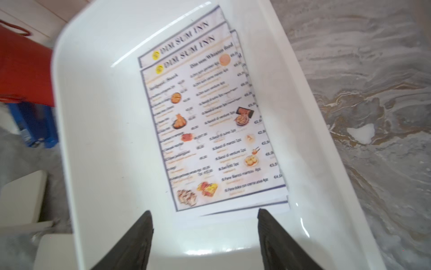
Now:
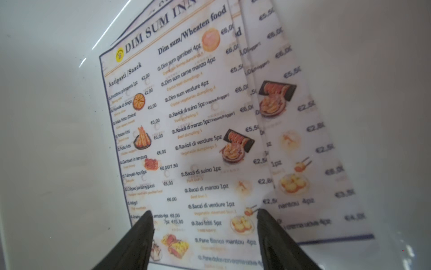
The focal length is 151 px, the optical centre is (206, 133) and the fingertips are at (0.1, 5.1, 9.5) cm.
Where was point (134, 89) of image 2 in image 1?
[172, 90]
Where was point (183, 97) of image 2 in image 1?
[209, 92]
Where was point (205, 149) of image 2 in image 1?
[225, 120]
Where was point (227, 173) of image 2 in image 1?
[239, 132]
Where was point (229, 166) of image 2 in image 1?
[240, 127]
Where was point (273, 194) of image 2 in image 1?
[266, 138]
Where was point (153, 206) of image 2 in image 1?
[189, 166]
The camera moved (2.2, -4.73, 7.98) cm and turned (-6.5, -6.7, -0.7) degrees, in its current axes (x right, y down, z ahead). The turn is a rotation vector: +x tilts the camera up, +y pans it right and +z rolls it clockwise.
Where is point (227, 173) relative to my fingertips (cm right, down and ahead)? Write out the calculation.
Match in image 1: (239, 132)
Lens distortion: small
Corrected for the turn = (239, 132) rotated by (6.5, 6.7, 0.7) degrees = (259, 115)
Parallax in y = 115 − 173 = -58 px
Pixels from centre = 115 − 133 = -18 px
Depth = (focal length × move down − pixels from centre × move ahead) / parallax = (151 × (-4.73) − (-18) × 7.98) / (-58) = (-714.23 − (-143.64)) / (-58) = -570.59 / (-58) = 9.8 cm
Right of the camera = (x − centre x) × depth / focal length = (227 − 206) × 9.8 / 151 = 1.4 cm
Down from the camera = (y − centre y) × depth / focal length = (173 − 133) × 9.8 / 151 = 2.6 cm
Offset = (right, down, depth) − fingertips = (1.4, 2.6, 9.8) − (0.1, 5.1, 9.5) = (1.3, -2.5, 0.3) cm
Would closing now pinch that exact spot? no
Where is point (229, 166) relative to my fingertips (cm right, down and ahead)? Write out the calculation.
Match in image 1: (240, 127)
Lens distortion: small
Corrected for the turn = (240, 127) rotated by (6.5, 6.7, 0.7) degrees = (260, 110)
Parallax in y = 110 − 166 = -56 px
Pixels from centre = 110 − 133 = -23 px
Depth = (focal length × move down − pixels from centre × move ahead) / parallax = (151 × (-4.73) − (-23) × 7.98) / (-56) = (-714.23 − (-183.54)) / (-56) = -530.69 / (-56) = 9.5 cm
Right of the camera ≈ 1.4 cm
Down from the camera ≈ 1.9 cm
Offset = (right, down, depth) − fingertips = (1.4, 1.9, 9.5) − (0.1, 5.1, 9.5) = (1.3, -3.2, 0.0) cm
Would closing now pinch that exact spot? no
